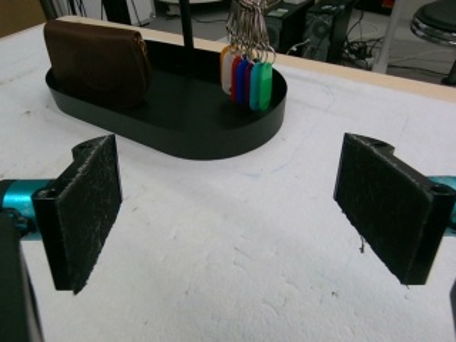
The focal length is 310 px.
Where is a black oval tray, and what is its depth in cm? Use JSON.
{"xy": [187, 121], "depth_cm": 31.9}
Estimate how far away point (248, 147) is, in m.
0.272
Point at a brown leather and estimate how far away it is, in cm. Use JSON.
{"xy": [97, 53], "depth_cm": 30.8}
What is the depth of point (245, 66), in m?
0.292
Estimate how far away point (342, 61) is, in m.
1.791
